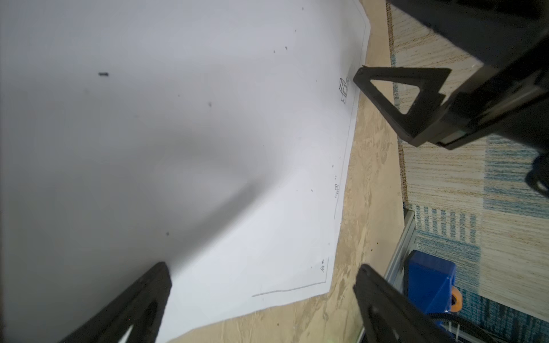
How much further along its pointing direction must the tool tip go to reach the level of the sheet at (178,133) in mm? Around 32 mm.
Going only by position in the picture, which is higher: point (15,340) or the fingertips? The fingertips.
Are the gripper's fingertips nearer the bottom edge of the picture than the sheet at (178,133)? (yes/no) Yes.
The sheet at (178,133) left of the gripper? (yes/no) Yes.
